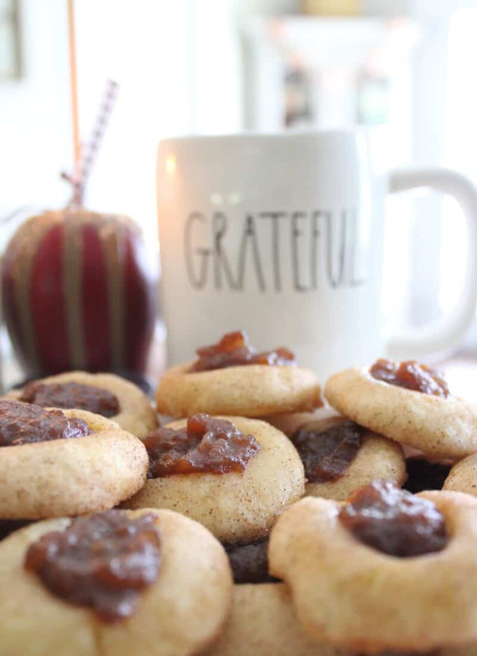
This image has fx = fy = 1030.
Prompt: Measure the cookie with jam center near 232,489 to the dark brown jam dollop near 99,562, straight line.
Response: 0.062m

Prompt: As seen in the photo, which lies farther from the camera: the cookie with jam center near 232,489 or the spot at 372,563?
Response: the cookie with jam center near 232,489

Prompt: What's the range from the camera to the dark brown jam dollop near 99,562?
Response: 0.228m

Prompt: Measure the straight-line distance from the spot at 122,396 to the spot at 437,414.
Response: 0.105m

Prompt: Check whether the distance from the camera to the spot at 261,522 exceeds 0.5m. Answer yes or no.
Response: no

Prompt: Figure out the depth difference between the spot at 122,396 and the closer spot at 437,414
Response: 0.045m

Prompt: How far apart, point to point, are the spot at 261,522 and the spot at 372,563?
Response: 0.054m

